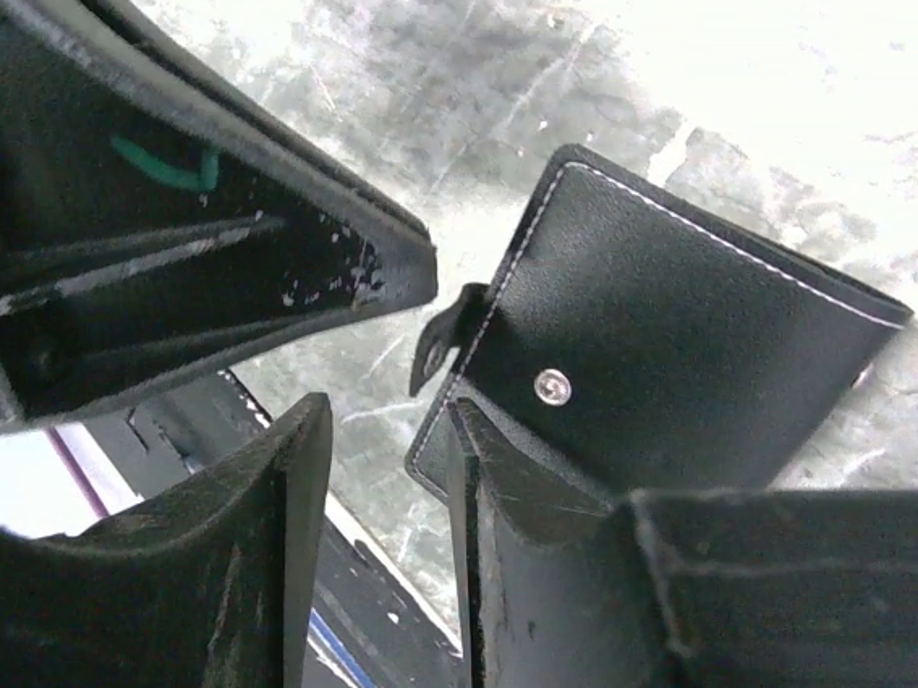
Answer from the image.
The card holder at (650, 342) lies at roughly 0.140 m from the camera.
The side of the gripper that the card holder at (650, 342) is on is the right.
